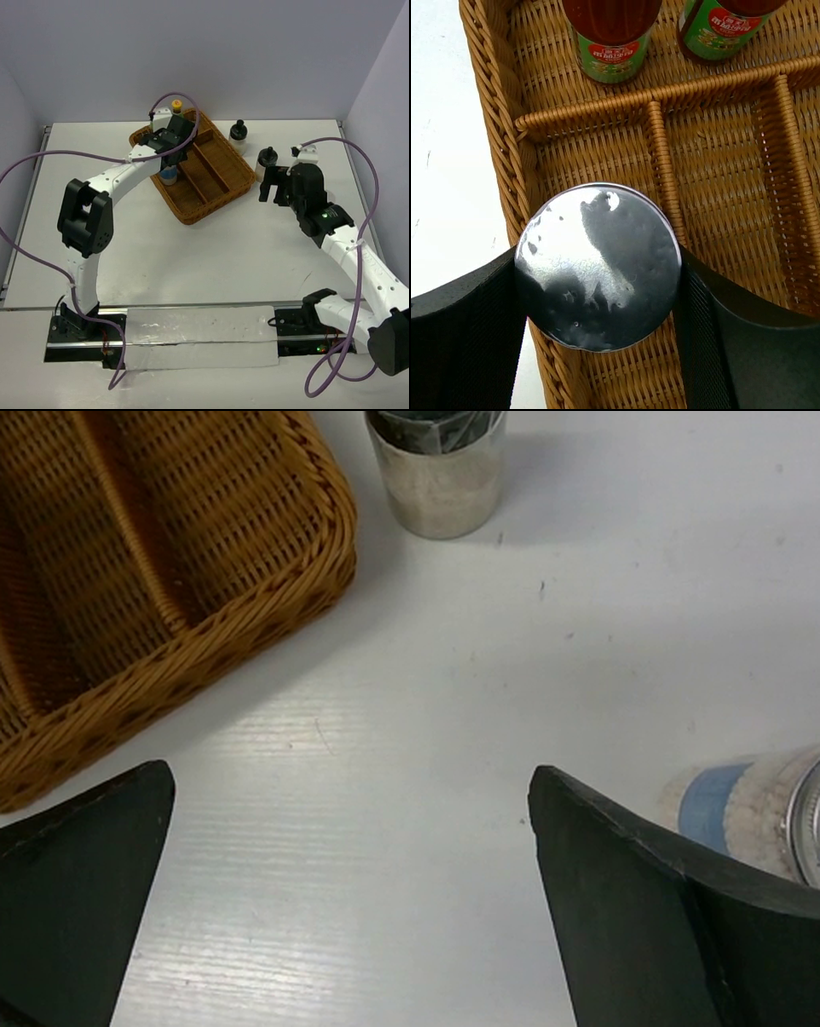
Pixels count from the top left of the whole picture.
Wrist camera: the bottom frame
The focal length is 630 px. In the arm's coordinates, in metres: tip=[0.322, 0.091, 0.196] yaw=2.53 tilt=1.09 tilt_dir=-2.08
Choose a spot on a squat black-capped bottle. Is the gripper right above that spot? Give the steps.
Squat black-capped bottle: pixel (434, 418)
Where the gripper would land: (431, 808)
Error right in the picture ≈ 0.016 m
Error up in the picture ≈ 0.147 m
Picture right, in the arm's axes = (cos(yaw), sin(yaw)) = (cos(2.53), sin(2.53)) = (-0.819, 0.574)
Picture up, in the arm's axes = (-sin(yaw), cos(yaw)) = (-0.574, -0.819)
Move = error right × picture right + error up × picture up = 0.016 × (-0.819, 0.574) + 0.147 × (-0.574, -0.819) = (-0.097, -0.111) m
Target = tip + move = (0.322, 0.091) + (-0.097, -0.111) = (0.225, -0.020) m
Length of the move = √((-0.097)² + (-0.111)²) = 0.147 m
Lined up (within 0.02 m)? 0.147 ≥ 0.02, so no
